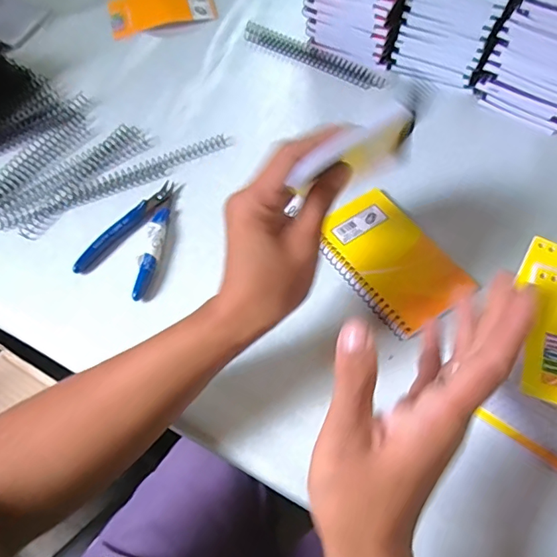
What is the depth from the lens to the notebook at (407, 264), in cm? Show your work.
Opposite edges: (337, 208), (440, 315)
Actual size across the line of sight: about 12.9 cm
Size in pixels = sqrt((440 - 337)^2 + (315 - 208)^2) = 149 px
Focal length: about 480 px
Depth = focal length * actual size / size in pixels = 480 * 12.9 / 149 = 41.6 cm
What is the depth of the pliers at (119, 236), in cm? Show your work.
Opposite edges: (72, 270), (173, 183)
Actual size across the line of sight: about 12.2 cm
Size in pixels = sqrt((173 - 72)^2 + (270 - 183)^2) = 133 px
Depth = focal length * actual size / size in pixels = 480 * 12.2 / 133 = 44.0 cm
